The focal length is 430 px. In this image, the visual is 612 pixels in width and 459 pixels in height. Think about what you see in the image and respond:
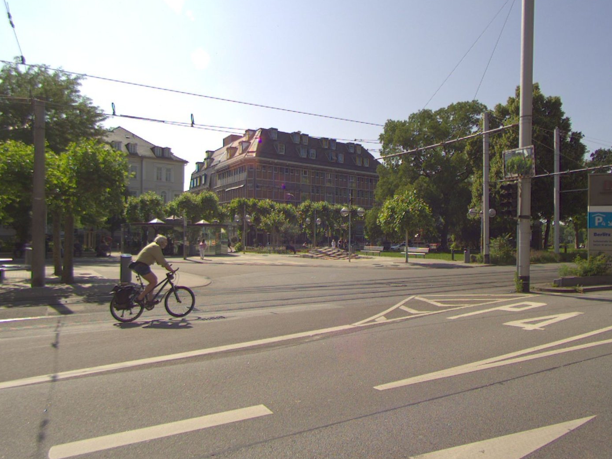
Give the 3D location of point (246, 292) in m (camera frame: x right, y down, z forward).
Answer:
(-1.89, 1.92, 13.81)

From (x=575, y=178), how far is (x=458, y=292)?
30060 mm

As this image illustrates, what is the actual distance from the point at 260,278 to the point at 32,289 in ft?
27.3

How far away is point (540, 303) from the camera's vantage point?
417 inches

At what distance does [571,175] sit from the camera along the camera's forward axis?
120ft

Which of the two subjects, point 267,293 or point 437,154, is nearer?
point 267,293

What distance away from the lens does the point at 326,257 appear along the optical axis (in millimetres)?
34887

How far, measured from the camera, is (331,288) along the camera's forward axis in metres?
14.6

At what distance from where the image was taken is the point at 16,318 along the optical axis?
9383mm

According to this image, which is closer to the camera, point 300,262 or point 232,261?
point 300,262

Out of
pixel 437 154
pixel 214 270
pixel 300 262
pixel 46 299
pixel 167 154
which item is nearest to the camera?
pixel 46 299

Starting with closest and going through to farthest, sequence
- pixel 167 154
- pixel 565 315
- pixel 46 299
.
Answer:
pixel 565 315 < pixel 46 299 < pixel 167 154

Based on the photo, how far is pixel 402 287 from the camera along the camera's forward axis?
14786 mm

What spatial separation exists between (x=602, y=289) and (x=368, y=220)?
47627mm

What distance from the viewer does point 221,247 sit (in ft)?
138

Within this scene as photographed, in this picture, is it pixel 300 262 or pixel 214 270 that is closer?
pixel 214 270

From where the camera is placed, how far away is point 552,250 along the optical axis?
1332 inches

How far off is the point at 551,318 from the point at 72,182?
1511 cm

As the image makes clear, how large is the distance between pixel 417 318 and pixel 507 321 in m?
1.66

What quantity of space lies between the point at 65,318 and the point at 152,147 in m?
65.5

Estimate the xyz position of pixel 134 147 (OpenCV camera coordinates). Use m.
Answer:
(-27.25, -12.45, 68.98)

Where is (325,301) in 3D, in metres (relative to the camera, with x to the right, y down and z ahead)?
(0.53, 1.88, 11.81)

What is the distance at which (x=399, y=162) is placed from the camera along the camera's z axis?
57614 mm
